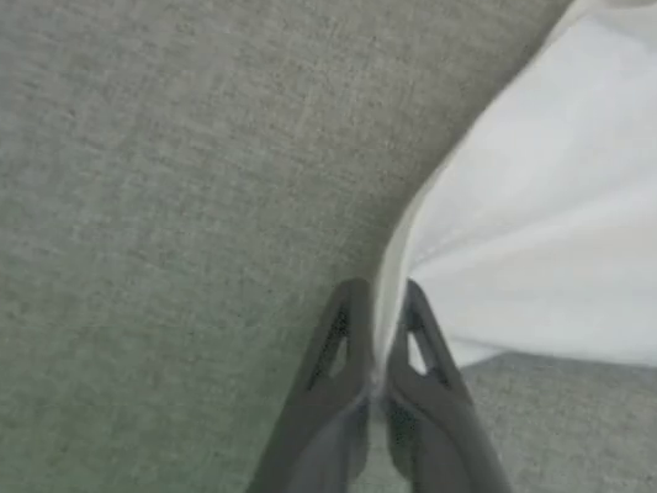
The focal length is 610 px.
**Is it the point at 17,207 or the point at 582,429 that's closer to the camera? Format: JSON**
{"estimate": "point at 17,207"}

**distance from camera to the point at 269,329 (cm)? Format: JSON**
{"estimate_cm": 11.0}

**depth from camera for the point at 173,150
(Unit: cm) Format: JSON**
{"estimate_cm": 11.1}

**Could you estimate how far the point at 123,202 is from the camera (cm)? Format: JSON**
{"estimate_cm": 10.7}

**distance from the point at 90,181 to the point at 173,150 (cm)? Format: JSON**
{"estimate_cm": 1.5}

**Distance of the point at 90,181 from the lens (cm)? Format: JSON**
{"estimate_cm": 10.6}

